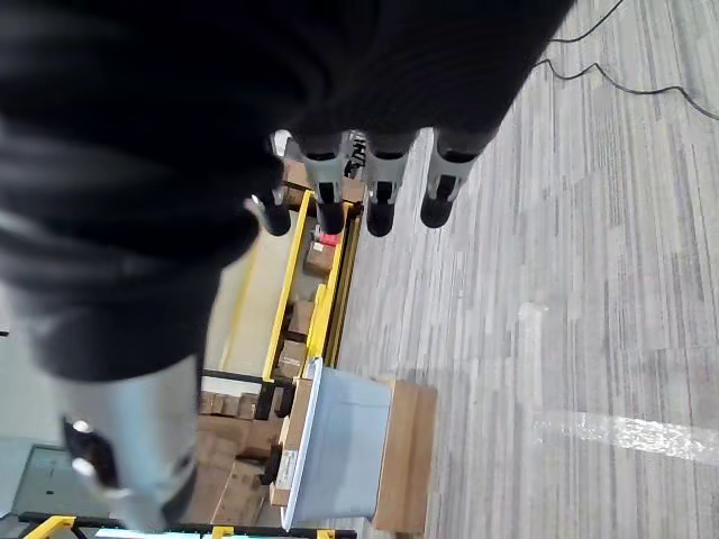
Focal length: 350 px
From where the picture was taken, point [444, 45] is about 7.9 cm away.
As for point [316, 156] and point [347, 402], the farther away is point [347, 402].
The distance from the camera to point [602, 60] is 93.5 cm.
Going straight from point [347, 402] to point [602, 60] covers 127.3 cm.
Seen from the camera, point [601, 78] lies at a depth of 92.5 cm.
